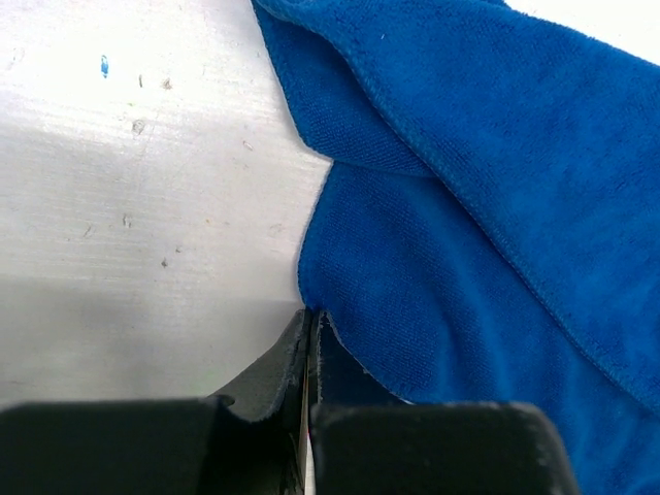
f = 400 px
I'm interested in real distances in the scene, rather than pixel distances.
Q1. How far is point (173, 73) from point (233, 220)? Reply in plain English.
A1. In the real scene, point (173, 73) and point (233, 220) are separated by 49 mm, point to point.

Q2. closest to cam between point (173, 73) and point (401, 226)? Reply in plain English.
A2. Looking at point (173, 73) and point (401, 226), what sits nearer the lens is point (173, 73).

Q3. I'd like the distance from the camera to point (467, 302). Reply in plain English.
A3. Seen from the camera, point (467, 302) lies at a depth of 154 mm.

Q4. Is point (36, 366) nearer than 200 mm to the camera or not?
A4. Yes.

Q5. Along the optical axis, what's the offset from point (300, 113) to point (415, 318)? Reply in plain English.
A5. Along the optical axis, point (415, 318) is offset behind point (300, 113) by 22 mm.

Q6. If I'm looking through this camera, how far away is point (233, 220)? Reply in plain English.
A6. From the viewpoint of this photo, point (233, 220) is 138 mm away.

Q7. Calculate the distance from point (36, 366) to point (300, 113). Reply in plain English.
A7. The distance from point (36, 366) to point (300, 113) is 124 mm.

